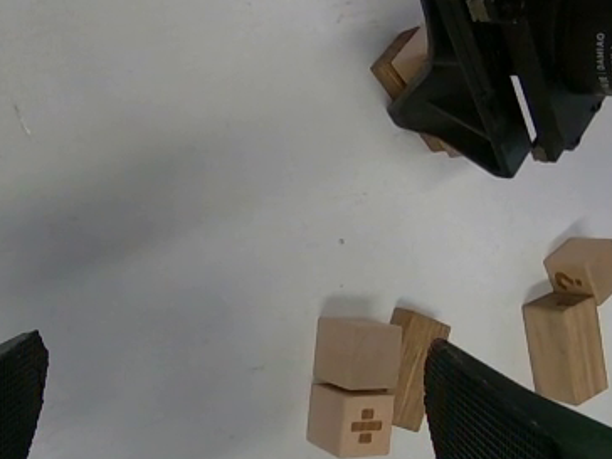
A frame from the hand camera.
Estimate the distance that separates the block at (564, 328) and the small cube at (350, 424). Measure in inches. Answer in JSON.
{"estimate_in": 6}
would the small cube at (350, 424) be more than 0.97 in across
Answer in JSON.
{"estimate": true}
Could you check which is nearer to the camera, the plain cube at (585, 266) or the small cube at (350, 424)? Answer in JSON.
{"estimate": "small cube"}
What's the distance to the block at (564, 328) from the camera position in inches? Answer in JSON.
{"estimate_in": 15}
